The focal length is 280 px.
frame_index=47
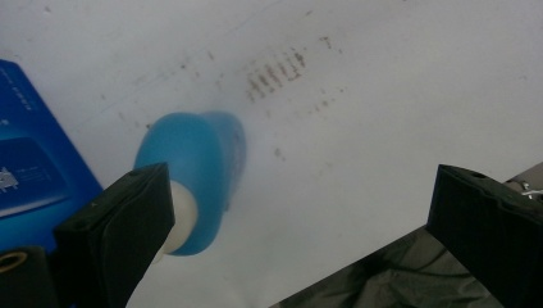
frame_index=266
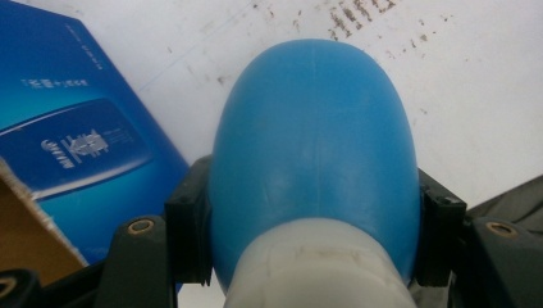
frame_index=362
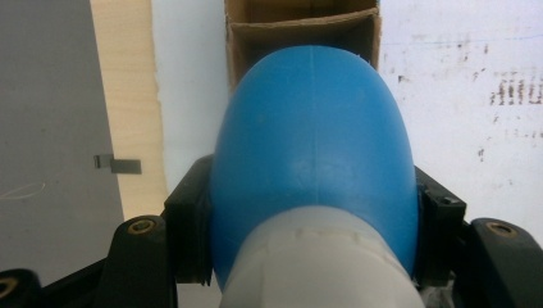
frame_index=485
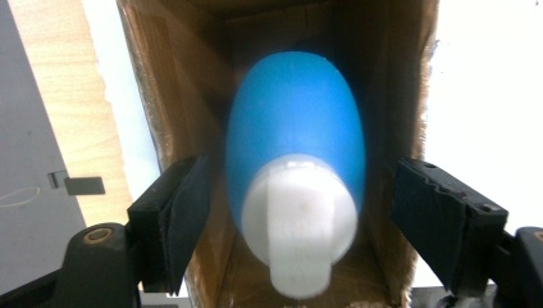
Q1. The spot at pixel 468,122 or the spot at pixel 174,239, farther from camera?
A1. spot at pixel 468,122

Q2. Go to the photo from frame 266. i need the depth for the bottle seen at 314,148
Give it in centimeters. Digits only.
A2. 7.2

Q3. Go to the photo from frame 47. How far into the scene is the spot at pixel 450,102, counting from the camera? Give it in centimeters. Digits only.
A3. 30.7

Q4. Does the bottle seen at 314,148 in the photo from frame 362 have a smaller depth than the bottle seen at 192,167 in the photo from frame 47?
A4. Yep

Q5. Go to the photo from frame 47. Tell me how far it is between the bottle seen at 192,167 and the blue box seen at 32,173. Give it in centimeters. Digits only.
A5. 19.2

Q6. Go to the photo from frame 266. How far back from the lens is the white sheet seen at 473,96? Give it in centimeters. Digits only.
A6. 26.4

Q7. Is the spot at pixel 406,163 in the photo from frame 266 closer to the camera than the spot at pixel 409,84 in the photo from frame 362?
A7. Yep

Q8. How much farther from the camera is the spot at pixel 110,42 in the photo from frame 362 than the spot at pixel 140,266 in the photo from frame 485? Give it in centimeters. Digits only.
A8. 27.8

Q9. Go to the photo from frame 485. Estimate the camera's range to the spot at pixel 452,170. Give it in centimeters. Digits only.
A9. 26.8

